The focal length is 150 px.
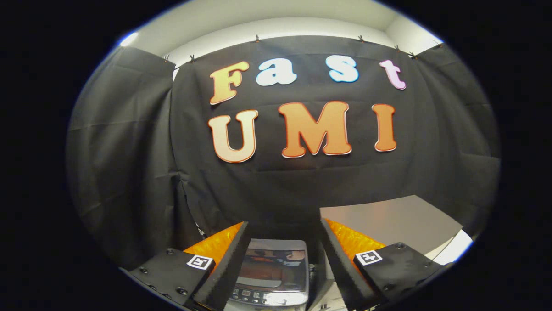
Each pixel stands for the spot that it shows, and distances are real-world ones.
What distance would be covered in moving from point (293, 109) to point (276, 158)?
0.316m

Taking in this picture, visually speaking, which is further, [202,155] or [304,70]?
[202,155]

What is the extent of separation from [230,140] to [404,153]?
1051 millimetres

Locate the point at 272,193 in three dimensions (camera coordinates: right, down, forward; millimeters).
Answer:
(-22, 251, 839)

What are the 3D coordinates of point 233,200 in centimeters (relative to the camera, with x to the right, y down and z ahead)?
(-27.7, 33.0, 90.8)

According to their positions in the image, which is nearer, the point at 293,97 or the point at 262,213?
the point at 293,97

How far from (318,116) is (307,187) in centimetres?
43.8

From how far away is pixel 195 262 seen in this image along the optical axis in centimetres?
5.7

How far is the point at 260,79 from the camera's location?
78.9 centimetres

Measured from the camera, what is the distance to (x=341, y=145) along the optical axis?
0.730 meters

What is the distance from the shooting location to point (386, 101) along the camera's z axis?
648 millimetres

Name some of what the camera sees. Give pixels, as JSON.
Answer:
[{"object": "grey table", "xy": [394, 221]}, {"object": "washing machine", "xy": [272, 276]}]

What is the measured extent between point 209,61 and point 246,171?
100.9 cm

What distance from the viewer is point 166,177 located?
78.2 centimetres

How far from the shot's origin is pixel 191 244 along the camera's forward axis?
2.712 feet

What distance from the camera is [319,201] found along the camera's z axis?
78.8 cm

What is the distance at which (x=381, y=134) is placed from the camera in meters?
0.678
